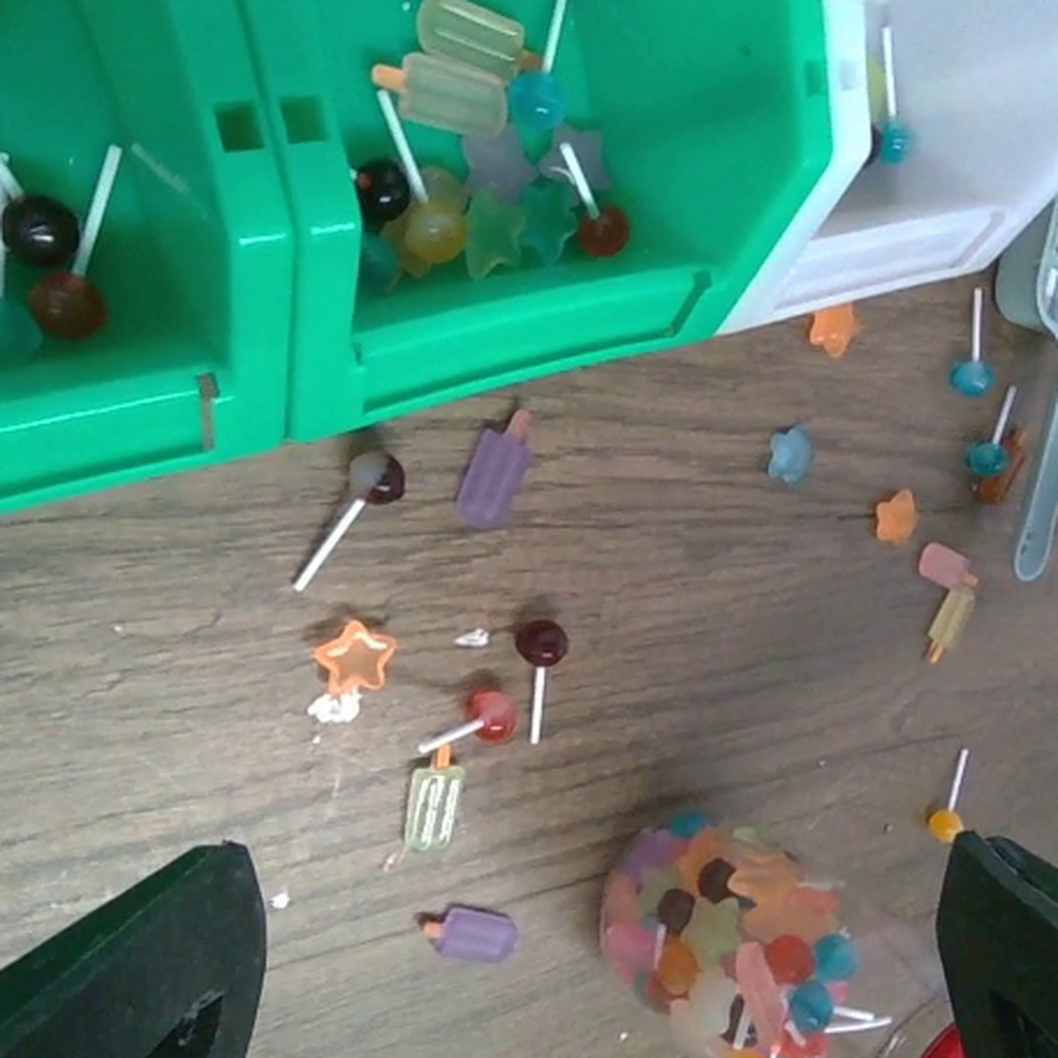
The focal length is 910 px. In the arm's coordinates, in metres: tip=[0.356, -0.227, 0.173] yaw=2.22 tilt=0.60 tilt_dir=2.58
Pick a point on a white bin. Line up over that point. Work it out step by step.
White bin: pixel (1012, 86)
Where the gripper would land: (251, 578)
Offset right in the image ≈ 0.222 m
Offset up in the image ≈ 0.132 m
Image right, in the arm's axes = (cos(yaw), sin(yaw)) = (cos(2.22), sin(2.22)) = (-0.605, 0.797)
Image up, in the arm's axes = (-sin(yaw), cos(yaw)) = (-0.797, -0.605)
Move = offset right × image right + offset up × image up = 0.222 × (-0.605, 0.797) + 0.132 × (-0.797, -0.605) = (-0.240, 0.097) m
New position = tip + move = (0.356, -0.227) + (-0.240, 0.097) = (0.116, -0.130) m
Length of the move = √((-0.240)² + 0.097²) = 0.259 m
Lined up before moving (within 0.02 m)? 0.259 ≥ 0.02, so no
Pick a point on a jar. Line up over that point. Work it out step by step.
Jar: pixel (781, 982)
Where the gripper would land: (251, 578)
Offset right in the image ≈ 0.120 m
Offset up in the image ≈ -0.125 m
Image right, in the arm's axes = (cos(yaw), sin(yaw)) = (cos(2.22), sin(2.22)) = (-0.605, 0.797)
Image up, in the arm's axes = (-sin(yaw), cos(yaw)) = (-0.797, -0.605)
Move = offset right × image right + offset up × image up = 0.120 × (-0.605, 0.797) + (-0.125) × (-0.797, -0.605) = (0.027, 0.171) m
New position = tip + move = (0.356, -0.227) + (0.027, 0.171) = (0.383, -0.056) m
Length of the move = √(0.027² + 0.171²) = 0.173 m
Lined up before moving (within 0.02 m)? 0.173 ≥ 0.02, so no
